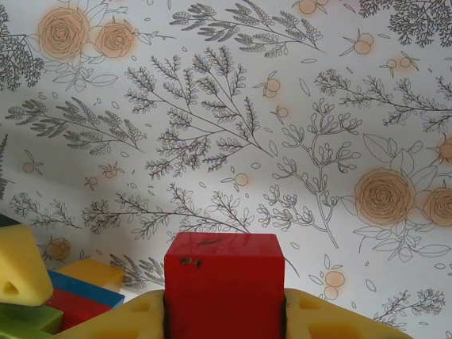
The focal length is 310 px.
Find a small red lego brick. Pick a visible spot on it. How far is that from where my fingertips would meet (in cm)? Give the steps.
Where the fingertips would meet: at (223, 307), depth ≈ 9.3 cm
Small red lego brick: at (225, 277), depth ≈ 8.0 cm
Forward = object depth - fingertip depth = 8.0 - 9.3 = -1.3 cm
Right of the fingertips ≈ 0.0 cm
Down from the fingertips ≈ -1.3 cm
Total distance = √(forward² + right² + down²) = √((-1.3)² + 0.0² + (-1.3)²) = 1.8 cm
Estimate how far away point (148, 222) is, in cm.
22.4
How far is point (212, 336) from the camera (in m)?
0.08
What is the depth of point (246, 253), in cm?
8.1
